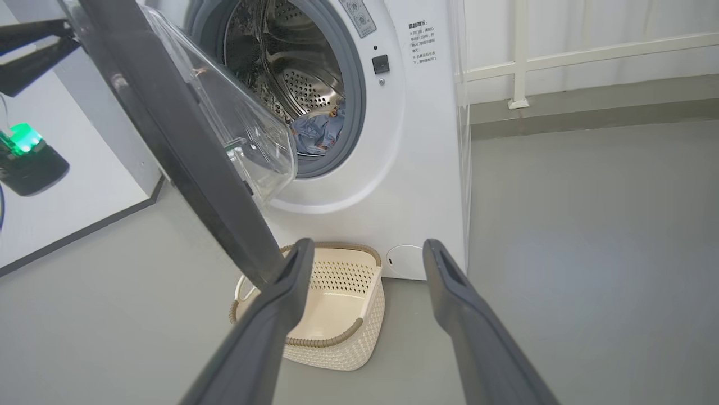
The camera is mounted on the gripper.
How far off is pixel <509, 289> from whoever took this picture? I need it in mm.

Looks like 528 millimetres.

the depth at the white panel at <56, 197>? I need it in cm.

Depth: 119.5 centimetres.

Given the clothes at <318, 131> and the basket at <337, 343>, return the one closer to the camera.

That would be the basket.

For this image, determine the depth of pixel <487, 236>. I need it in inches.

Looks like 25.6 inches.

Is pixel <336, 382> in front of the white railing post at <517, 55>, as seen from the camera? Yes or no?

Yes.

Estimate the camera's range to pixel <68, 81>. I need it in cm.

It's roughly 101.6 centimetres from the lens.

